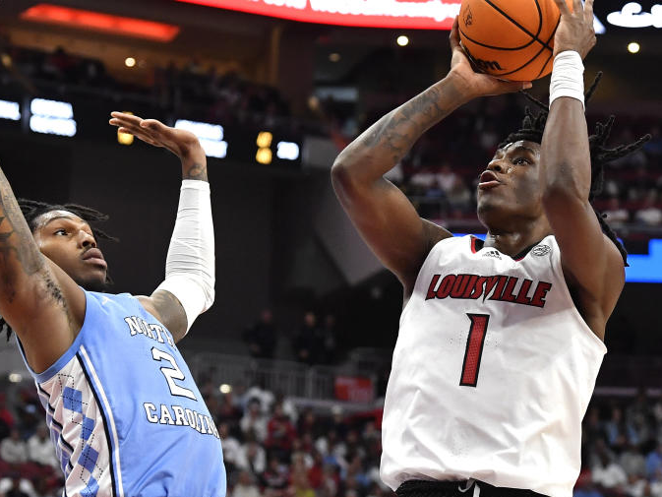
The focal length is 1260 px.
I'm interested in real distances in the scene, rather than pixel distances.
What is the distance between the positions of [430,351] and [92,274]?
1.22 metres

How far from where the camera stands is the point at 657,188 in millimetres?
22706

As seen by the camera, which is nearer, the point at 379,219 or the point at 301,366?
the point at 379,219

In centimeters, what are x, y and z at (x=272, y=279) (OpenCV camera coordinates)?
(-126, 66, 2721)

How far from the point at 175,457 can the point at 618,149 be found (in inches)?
70.5

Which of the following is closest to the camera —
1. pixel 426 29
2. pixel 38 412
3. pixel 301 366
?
pixel 38 412

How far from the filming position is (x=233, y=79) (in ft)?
85.3

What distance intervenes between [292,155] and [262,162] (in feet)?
2.06

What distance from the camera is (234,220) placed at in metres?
27.1

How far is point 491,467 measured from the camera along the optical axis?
371cm

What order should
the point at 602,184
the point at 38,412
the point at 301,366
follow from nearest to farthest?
the point at 602,184 < the point at 38,412 < the point at 301,366

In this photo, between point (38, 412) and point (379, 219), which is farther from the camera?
point (38, 412)

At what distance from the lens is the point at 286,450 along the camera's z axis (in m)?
17.4

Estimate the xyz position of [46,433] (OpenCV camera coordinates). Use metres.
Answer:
(-3.57, 2.32, 15.80)

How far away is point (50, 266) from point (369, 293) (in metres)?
22.7

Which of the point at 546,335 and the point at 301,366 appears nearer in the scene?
the point at 546,335

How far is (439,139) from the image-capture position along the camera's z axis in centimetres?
2564

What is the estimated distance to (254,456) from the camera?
16.5 metres

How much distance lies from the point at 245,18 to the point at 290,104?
2.16 metres

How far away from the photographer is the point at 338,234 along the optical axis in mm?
25627

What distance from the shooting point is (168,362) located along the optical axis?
4254 mm

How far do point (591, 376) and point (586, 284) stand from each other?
0.98 feet

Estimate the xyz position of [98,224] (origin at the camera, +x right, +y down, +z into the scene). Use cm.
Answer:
(-464, -47, 2515)
